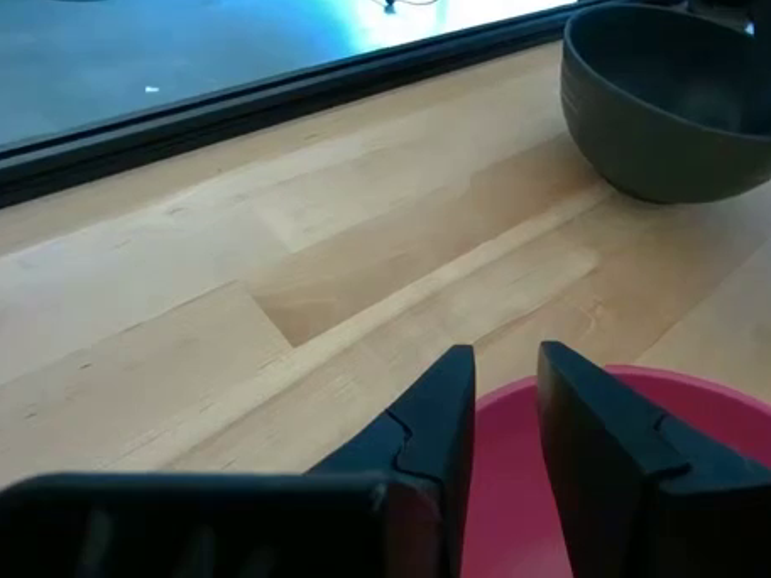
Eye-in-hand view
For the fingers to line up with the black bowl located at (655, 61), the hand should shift 12.9 cm to the right.
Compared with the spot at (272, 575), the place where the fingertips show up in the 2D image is higher.
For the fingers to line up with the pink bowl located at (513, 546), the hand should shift 1.0 cm to the right.
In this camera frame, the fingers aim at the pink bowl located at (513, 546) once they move down.
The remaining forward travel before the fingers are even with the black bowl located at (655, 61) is 30.0 cm.
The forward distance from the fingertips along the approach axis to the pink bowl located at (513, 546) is 3.2 cm.
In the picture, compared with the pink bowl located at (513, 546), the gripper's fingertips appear higher.
